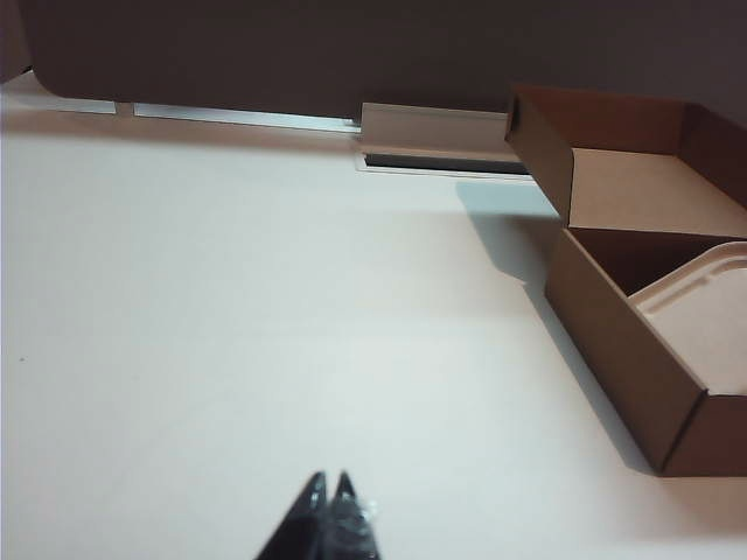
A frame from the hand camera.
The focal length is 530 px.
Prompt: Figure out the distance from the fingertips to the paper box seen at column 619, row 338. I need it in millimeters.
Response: Approximately 288 mm.

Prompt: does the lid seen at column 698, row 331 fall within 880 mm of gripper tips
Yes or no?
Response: Yes.

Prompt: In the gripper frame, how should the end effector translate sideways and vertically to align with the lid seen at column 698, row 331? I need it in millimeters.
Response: 229 mm right; 134 mm down.

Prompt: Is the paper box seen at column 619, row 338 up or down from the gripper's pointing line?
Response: Down.

